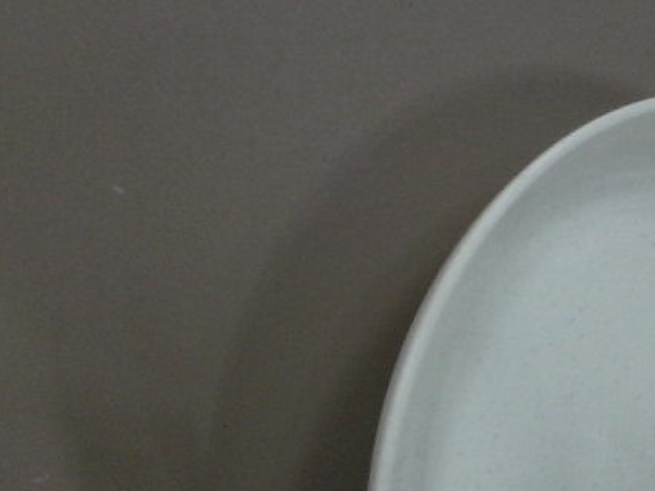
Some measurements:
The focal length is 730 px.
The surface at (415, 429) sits 0.17 m from the camera.
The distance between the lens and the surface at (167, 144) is 0.15 m.
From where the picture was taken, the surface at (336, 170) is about 0.16 m away.
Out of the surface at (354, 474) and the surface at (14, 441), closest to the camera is the surface at (14, 441).
